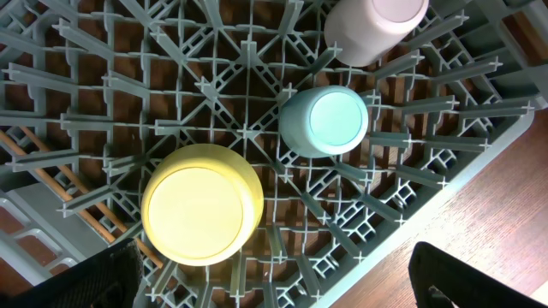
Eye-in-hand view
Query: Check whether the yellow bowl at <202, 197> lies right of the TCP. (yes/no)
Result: No
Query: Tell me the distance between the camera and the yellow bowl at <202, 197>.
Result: ~0.238 m
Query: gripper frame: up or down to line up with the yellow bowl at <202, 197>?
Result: Down
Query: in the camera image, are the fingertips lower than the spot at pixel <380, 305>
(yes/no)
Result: No
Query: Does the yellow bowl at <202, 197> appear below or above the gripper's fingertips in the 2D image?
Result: Above
